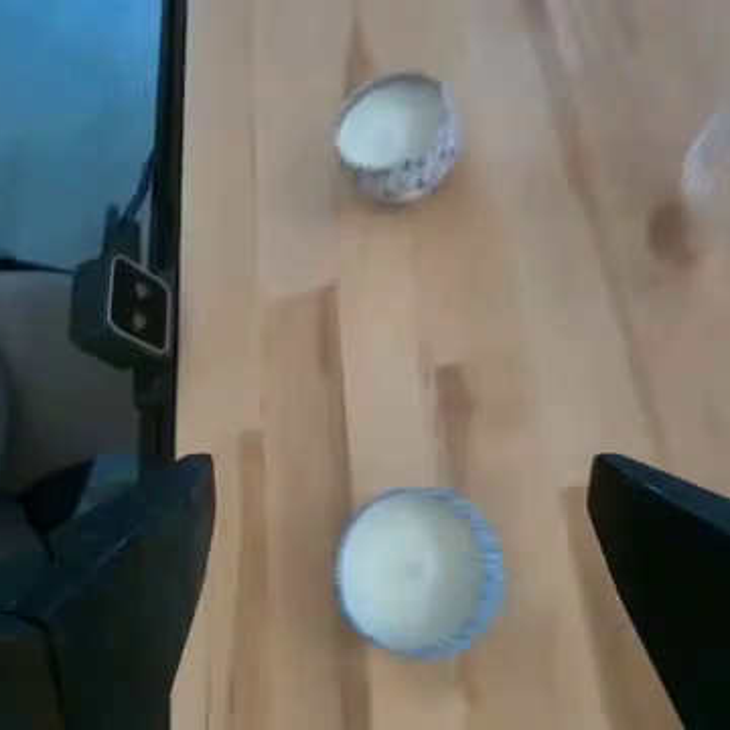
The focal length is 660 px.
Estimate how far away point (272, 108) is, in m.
0.398
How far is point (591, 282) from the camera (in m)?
0.289
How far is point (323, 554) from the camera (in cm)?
29.2
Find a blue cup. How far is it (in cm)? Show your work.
Pixel: (416, 572)
Edge pixels: (420, 487), (420, 658)
Size in the image = 658 - 487 = 171 px
Real size: about 6.0 cm
Depth = focal length * real size / size in the image = 660 * 6.0 / 171 = 23.2 cm
